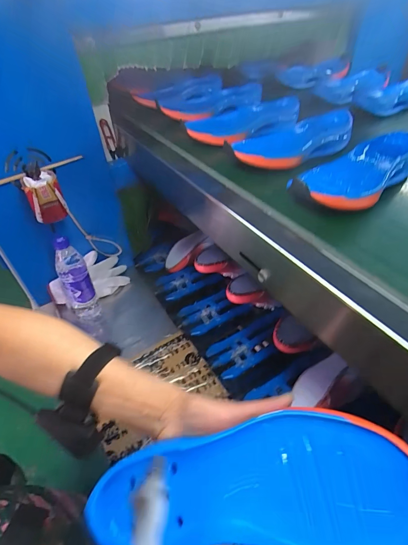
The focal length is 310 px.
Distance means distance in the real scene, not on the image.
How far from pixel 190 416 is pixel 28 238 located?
26.22 inches

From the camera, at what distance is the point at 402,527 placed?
0.20 metres

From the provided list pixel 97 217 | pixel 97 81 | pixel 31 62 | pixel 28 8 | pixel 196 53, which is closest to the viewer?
pixel 28 8

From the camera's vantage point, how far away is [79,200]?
0.80 metres

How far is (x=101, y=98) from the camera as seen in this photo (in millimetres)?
635

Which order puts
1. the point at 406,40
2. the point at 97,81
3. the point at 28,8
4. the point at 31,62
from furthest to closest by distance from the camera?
the point at 406,40
the point at 97,81
the point at 31,62
the point at 28,8

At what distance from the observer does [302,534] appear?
0.723 ft

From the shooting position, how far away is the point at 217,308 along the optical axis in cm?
81.1

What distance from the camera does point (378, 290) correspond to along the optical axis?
0.31 metres

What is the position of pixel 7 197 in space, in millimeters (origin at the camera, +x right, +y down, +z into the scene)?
(-452, -172, 711)

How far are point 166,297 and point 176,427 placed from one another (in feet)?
1.86

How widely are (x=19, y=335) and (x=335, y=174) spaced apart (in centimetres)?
44.8

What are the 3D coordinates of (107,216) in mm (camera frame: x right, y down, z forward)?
(-257, -150, 828)

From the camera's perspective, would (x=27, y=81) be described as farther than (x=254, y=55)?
No

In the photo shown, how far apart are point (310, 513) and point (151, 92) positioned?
0.86 m

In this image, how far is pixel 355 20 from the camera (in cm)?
84.6

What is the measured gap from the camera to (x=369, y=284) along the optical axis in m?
0.31

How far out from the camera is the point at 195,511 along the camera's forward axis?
248 mm

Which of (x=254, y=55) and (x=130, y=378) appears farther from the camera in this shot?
(x=254, y=55)

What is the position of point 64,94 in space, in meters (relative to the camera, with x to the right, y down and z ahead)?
(-0.273, -0.347, 0.603)

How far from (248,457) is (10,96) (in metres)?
0.74

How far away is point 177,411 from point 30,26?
2.052ft

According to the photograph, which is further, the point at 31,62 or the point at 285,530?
the point at 31,62
